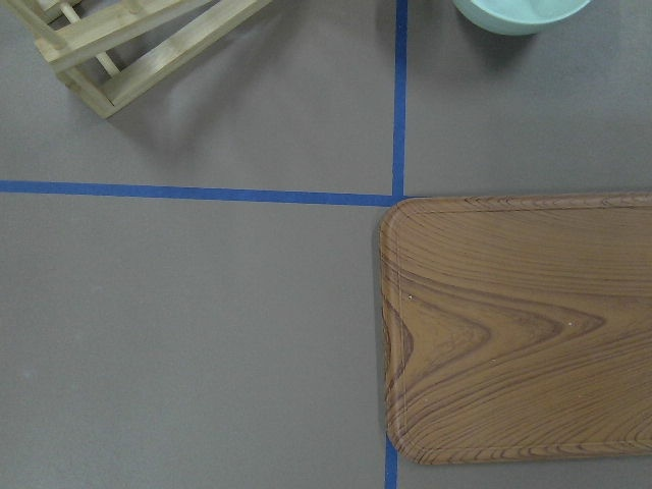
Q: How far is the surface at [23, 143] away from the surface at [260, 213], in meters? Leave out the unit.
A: 0.22
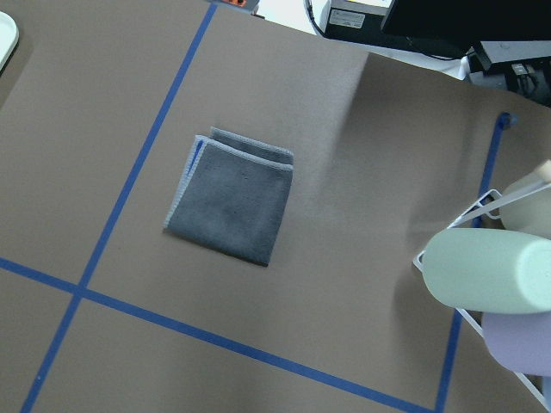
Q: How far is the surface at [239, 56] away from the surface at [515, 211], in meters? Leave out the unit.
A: 0.37
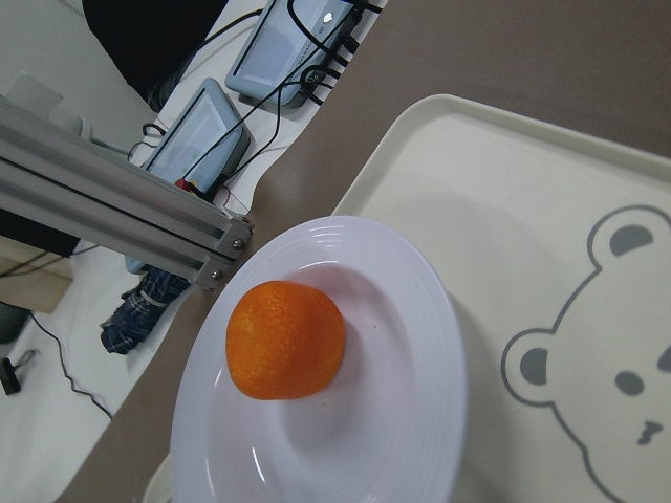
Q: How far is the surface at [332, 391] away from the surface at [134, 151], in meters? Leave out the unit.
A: 0.91
